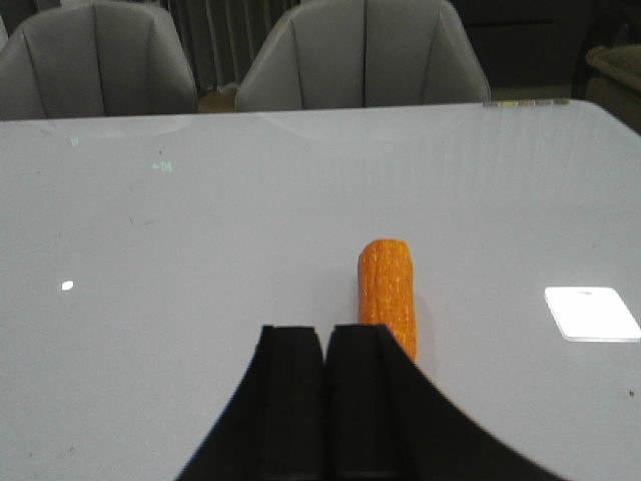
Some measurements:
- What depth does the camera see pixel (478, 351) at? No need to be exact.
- Approximately 35 cm
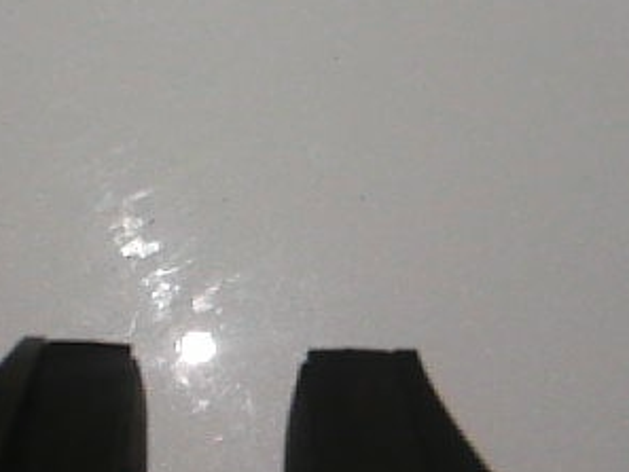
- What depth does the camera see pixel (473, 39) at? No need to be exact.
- Approximately 46 cm
